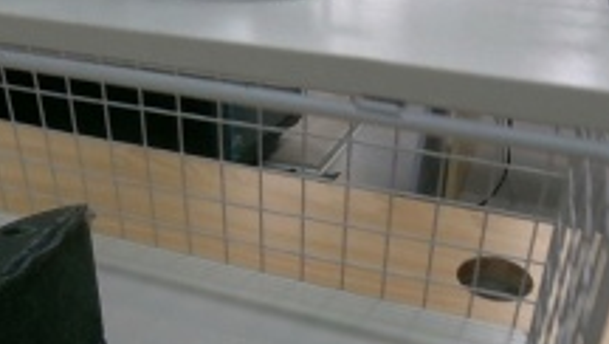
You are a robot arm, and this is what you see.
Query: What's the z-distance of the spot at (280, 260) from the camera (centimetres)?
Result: 41.4 centimetres.
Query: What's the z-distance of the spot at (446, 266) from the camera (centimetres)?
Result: 40.4 centimetres.
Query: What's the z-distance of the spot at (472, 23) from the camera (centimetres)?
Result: 19.0 centimetres.
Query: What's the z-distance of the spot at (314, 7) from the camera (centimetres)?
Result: 20.4 centimetres.
